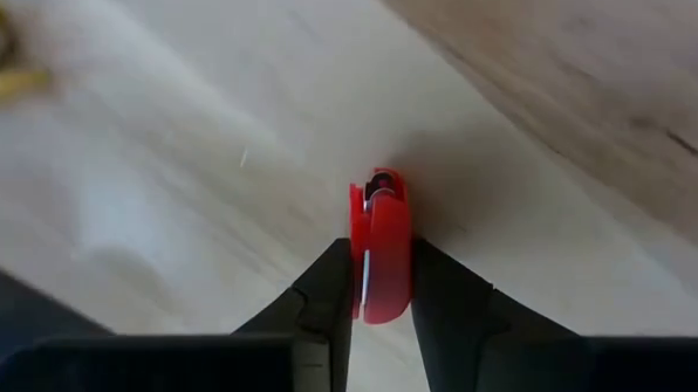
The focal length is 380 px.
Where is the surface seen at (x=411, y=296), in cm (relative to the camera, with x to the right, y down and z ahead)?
(1.6, 2.5, 9.4)

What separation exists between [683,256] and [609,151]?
0.033 metres

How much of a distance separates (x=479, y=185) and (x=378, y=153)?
2.5 cm

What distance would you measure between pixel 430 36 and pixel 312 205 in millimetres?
51

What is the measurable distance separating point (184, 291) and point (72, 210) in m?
0.045

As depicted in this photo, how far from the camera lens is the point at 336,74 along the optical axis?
0.087 m

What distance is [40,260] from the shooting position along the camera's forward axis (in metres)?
0.140

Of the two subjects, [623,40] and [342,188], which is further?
[342,188]

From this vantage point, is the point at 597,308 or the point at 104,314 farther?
the point at 104,314

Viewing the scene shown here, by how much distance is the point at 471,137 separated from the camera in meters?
0.087

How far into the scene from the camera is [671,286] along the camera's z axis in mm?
91

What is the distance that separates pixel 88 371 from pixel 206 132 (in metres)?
0.075

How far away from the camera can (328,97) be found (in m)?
0.090

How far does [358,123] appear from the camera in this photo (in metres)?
0.091

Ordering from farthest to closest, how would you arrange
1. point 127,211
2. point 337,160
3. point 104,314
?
point 104,314
point 127,211
point 337,160

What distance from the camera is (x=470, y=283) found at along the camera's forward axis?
0.075 metres

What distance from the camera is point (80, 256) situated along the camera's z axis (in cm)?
13.4

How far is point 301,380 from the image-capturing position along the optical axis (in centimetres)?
3.7

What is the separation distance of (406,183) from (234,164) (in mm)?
47

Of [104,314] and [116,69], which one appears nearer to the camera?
[116,69]

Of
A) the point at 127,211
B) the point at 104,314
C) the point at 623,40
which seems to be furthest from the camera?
the point at 104,314

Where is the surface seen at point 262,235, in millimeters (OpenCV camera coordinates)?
(-25, 12, 112)

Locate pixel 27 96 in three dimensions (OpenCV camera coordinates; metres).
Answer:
(-0.092, -0.029, 0.109)
